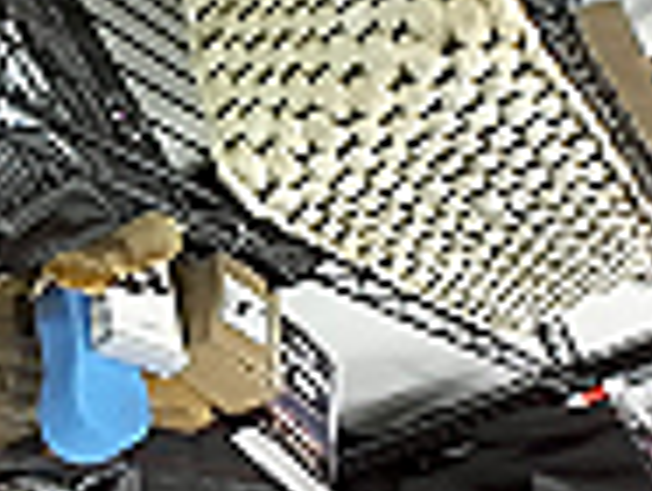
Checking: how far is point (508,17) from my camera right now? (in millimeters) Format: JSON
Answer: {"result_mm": 281}
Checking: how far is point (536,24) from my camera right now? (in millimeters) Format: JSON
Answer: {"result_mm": 297}
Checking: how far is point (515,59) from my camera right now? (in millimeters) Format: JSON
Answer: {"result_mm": 299}
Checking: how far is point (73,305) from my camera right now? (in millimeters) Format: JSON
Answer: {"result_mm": 677}
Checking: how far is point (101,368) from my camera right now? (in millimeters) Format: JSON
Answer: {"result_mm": 684}
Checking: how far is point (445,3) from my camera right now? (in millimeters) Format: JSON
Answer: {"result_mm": 288}
